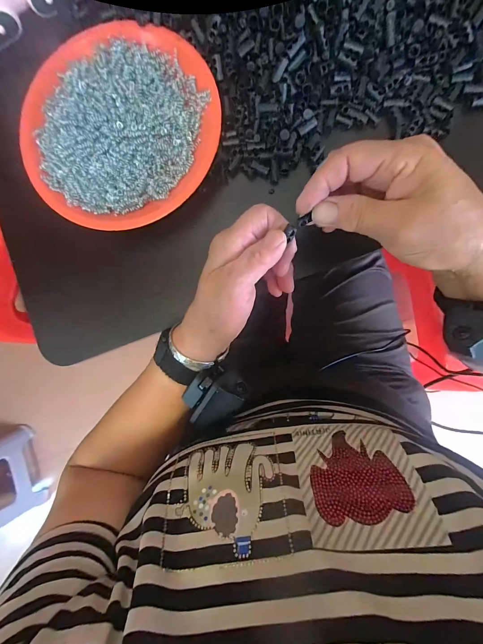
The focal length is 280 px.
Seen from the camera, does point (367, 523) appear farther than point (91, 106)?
No

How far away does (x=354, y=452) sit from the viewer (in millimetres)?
198

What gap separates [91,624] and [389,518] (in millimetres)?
168

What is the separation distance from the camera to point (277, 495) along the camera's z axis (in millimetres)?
179

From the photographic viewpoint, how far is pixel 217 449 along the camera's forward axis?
0.219 m

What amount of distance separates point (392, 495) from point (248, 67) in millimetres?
366

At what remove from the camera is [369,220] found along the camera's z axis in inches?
7.10

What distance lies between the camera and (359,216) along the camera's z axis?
0.185 meters

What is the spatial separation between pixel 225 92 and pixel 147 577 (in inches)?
14.49

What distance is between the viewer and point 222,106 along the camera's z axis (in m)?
0.257

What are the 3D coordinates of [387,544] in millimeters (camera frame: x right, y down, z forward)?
(82, 124, 156)

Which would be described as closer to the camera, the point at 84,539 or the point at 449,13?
the point at 84,539

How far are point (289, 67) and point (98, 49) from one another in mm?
184

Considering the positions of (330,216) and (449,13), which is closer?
(330,216)

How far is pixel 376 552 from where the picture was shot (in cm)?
15.4

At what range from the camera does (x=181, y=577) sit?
154 millimetres

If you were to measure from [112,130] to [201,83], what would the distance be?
0.095 m

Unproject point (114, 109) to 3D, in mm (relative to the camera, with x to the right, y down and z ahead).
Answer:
(-122, -204, 267)

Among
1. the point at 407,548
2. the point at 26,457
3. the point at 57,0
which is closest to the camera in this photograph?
the point at 407,548

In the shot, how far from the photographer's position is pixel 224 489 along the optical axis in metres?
0.191

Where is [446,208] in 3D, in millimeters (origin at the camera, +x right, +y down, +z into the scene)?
(117, -65, 160)

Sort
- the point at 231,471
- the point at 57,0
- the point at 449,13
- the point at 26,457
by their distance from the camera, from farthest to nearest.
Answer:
1. the point at 26,457
2. the point at 57,0
3. the point at 449,13
4. the point at 231,471

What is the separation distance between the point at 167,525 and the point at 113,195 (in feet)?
0.912
